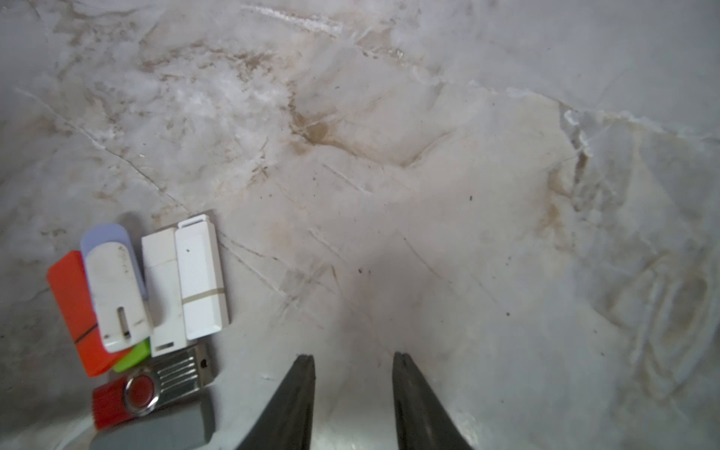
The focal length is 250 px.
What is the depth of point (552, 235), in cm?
11.9
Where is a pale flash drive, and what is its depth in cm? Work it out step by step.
Position in the image: (196, 239)
Edge pixels: (192, 217), (208, 334)
Size in pixels = √((208 − 192)² + (334 − 217)²) = 118 px
True size ≈ 5.6 cm
Distance = focal length × true size / size in pixels = 250 × 5.6 / 118 = 11.9 cm
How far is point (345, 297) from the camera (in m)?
0.12
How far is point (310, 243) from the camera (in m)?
0.13
